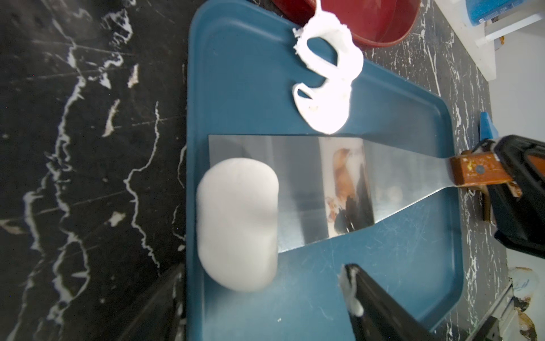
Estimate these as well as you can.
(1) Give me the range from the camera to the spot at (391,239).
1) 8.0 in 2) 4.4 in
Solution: 1
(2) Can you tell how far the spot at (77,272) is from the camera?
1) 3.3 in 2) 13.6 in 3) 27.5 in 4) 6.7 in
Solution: 1
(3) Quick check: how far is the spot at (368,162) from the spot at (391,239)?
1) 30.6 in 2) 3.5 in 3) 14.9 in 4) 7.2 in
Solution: 2
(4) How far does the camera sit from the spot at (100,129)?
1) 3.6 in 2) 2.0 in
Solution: 1
